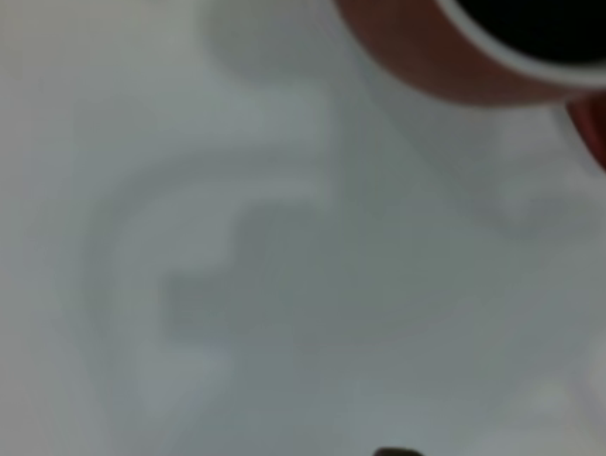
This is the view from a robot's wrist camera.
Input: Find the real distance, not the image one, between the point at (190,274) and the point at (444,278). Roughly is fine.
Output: That's roughly 8 cm.
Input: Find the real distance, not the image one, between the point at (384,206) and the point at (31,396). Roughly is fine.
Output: That's roughly 13 cm.
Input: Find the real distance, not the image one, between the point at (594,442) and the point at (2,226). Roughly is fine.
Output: That's roughly 21 cm.
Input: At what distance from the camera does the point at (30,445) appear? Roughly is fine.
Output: The camera is 28 cm from the point at (30,445).
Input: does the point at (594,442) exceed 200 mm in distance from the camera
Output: Yes
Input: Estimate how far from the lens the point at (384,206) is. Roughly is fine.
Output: 28 cm or so.
